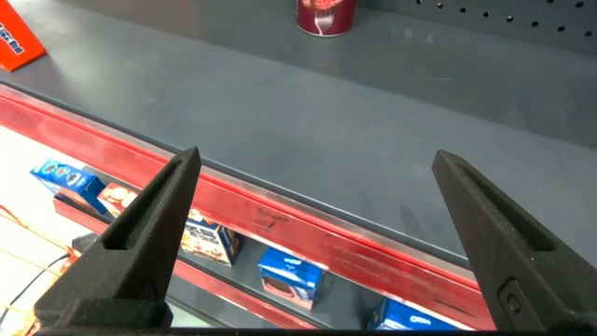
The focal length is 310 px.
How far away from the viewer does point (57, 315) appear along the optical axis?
0.199 feet

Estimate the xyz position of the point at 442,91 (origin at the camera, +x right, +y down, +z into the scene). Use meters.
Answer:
(0.149, -0.078, 0.308)

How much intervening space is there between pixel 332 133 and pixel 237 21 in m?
0.191

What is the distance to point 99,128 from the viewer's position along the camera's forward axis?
26.5 centimetres

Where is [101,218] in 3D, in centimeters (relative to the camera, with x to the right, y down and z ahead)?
(-41.0, 10.8, 64.0)

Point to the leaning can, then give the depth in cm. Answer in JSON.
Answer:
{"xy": [326, 14], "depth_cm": 33.6}

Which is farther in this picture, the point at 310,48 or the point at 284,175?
the point at 310,48

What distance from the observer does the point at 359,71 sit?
320mm

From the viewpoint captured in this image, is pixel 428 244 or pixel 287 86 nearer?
pixel 428 244

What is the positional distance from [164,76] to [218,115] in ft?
0.255

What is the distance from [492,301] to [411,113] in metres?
0.229

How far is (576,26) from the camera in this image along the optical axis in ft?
1.068

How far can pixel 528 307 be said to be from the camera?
0.073m

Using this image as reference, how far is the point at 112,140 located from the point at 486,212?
0.276 meters

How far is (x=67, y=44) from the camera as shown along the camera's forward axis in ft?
1.063

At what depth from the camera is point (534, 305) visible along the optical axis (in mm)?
70

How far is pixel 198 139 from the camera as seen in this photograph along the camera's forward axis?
0.857 feet
